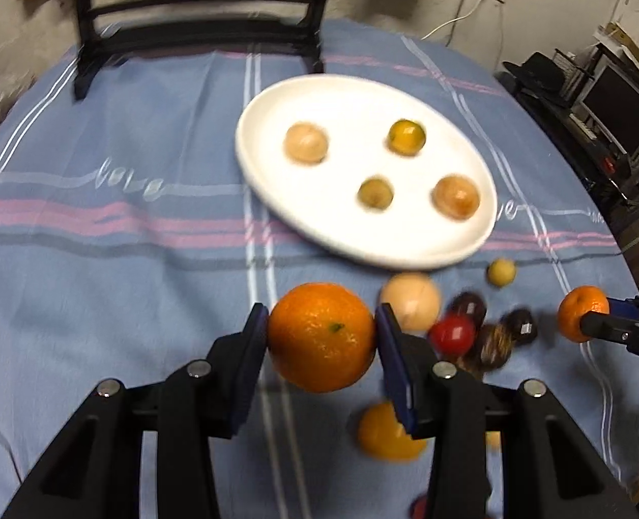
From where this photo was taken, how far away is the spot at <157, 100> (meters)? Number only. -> 0.291
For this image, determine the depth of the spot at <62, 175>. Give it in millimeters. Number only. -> 215
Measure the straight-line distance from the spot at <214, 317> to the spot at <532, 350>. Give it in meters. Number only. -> 0.263
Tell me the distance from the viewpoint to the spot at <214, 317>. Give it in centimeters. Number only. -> 19.6
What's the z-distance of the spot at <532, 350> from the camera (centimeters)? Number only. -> 22.3
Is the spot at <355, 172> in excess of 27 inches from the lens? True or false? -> false
